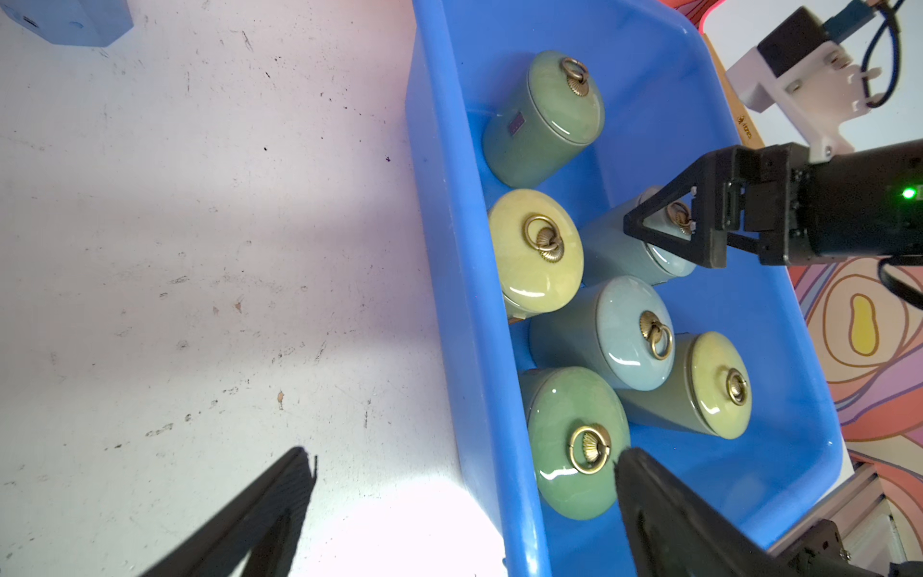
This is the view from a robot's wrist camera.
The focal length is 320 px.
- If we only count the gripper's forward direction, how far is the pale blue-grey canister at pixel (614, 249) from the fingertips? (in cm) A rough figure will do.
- 21 cm
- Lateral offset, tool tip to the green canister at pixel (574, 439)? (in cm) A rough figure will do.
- 6 cm right
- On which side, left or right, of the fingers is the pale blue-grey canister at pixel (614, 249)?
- right
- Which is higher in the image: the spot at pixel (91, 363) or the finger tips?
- the spot at pixel (91, 363)
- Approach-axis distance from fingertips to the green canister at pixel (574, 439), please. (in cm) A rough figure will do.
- 7 cm
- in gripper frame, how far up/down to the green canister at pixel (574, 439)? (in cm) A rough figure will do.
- 7 cm down
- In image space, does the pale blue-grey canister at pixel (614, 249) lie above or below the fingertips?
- above
